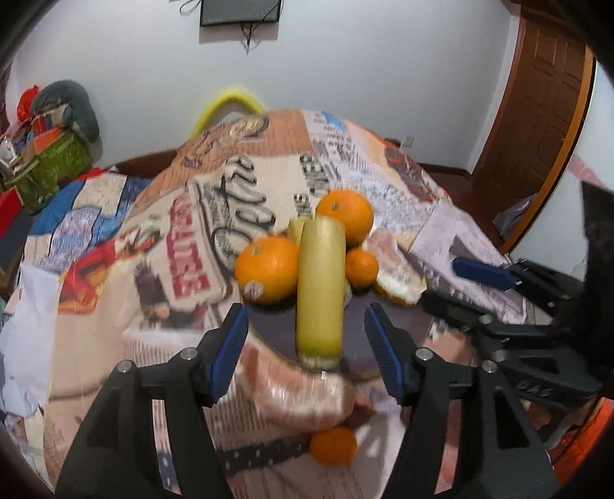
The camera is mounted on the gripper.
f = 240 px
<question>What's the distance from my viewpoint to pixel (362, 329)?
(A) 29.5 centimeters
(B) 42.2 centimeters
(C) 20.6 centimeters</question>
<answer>C</answer>
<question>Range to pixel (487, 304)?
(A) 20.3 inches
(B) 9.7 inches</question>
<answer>B</answer>
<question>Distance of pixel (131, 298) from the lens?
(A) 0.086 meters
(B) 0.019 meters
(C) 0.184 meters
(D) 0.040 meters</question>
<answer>C</answer>
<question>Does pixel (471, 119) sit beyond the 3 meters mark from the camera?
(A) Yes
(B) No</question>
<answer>B</answer>
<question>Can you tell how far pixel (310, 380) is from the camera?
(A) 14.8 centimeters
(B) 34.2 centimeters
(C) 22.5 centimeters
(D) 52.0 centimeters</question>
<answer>A</answer>
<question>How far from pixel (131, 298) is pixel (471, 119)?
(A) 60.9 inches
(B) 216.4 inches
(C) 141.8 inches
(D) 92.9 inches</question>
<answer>D</answer>
